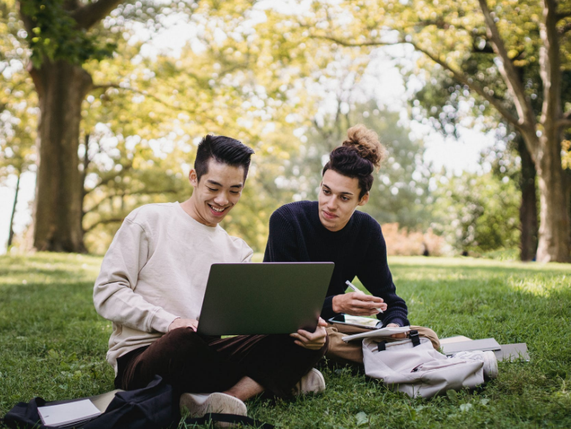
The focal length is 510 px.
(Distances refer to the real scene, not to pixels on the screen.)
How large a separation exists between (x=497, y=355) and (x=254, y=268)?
213 centimetres

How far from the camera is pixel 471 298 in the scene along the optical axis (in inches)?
211

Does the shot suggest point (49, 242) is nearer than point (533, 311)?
No

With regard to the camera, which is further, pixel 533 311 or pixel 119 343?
pixel 533 311

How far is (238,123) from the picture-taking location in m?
15.0

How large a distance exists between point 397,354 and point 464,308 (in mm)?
2158

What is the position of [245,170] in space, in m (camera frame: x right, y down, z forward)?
(-0.24, -0.26, 3.10)

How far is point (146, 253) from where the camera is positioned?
2.84 meters

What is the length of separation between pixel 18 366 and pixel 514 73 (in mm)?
12877

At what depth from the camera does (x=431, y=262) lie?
36.6ft

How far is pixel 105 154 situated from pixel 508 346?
23.7 metres

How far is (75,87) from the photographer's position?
12.7m

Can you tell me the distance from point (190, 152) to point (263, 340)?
16146 mm

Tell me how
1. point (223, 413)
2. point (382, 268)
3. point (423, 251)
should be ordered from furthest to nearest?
point (423, 251), point (382, 268), point (223, 413)

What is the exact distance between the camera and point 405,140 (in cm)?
3502

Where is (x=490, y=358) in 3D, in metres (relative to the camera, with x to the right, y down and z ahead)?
(1.25, 0.88, 3.16)

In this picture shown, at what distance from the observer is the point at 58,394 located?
3123 mm

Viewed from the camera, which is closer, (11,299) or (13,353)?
(13,353)

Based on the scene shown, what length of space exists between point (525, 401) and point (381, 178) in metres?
32.1

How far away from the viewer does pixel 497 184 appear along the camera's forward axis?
2256 cm

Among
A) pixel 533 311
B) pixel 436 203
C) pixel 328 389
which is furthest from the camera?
pixel 436 203

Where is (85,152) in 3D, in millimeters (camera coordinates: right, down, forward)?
(-9609, -3002, 24579)

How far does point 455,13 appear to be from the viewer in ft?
45.2
